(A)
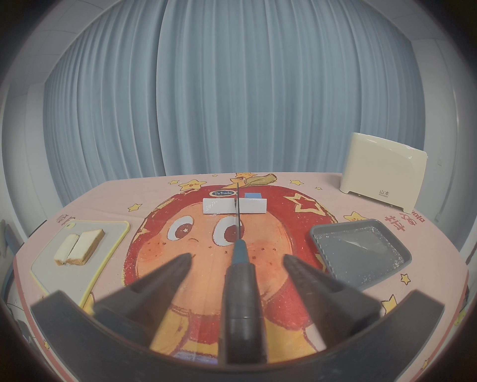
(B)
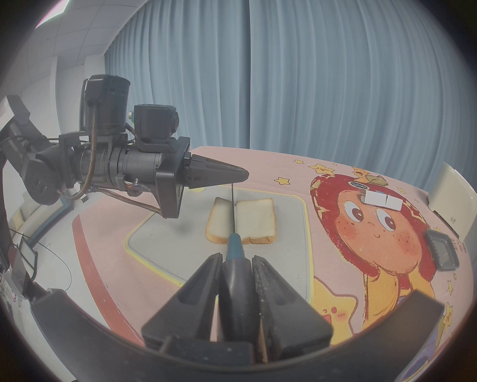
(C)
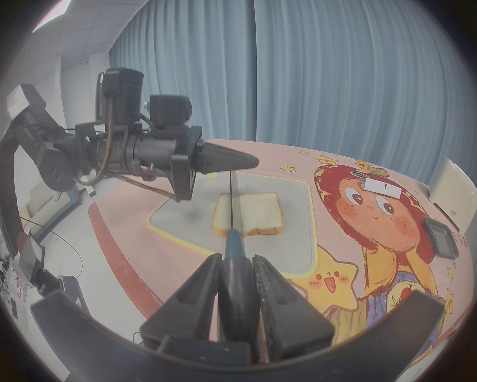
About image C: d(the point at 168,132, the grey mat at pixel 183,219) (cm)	12.4
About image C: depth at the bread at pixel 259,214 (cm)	17.5
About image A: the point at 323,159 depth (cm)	81.9
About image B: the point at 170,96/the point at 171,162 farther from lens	point at 170,96
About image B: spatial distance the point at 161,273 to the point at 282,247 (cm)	14.7
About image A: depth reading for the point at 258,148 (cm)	81.4
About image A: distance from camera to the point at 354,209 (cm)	21.9
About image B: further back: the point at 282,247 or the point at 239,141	point at 239,141
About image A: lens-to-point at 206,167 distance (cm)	92.8
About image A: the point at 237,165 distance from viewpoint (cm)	87.4
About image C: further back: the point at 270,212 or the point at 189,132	point at 270,212
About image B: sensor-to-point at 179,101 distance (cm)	102.1
